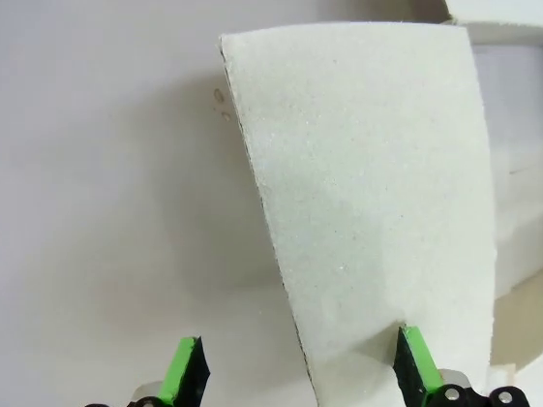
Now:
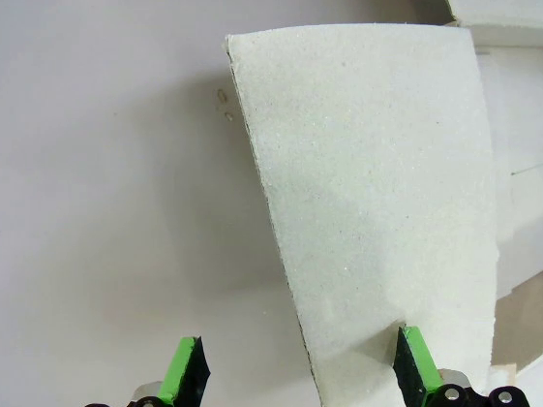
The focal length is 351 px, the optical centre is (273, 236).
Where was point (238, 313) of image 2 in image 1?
[236, 313]
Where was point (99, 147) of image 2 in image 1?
[96, 149]
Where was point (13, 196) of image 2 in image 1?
[11, 198]
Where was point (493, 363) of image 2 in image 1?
[492, 363]
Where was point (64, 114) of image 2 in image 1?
[61, 116]
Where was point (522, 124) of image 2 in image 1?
[520, 123]
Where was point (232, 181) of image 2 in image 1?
[229, 182]
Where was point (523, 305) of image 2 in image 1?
[522, 304]
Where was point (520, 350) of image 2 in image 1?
[519, 349]
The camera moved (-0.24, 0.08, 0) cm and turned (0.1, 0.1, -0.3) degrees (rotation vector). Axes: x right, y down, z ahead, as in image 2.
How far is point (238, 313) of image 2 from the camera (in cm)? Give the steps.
Match in image 1: (236, 313)
Lens distortion: small
With the camera's turn undone = (236, 313) rotated by (-0.1, -0.1, 0.3) degrees = (235, 313)
Parallax in x = 235 - 238 = -3 px, too small to triangulate
Estimated depth: about 26.3 cm
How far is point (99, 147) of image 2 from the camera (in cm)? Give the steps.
Match in image 1: (96, 149)
Lens distortion: too large to triangulate
Estimated depth: about 21.2 cm
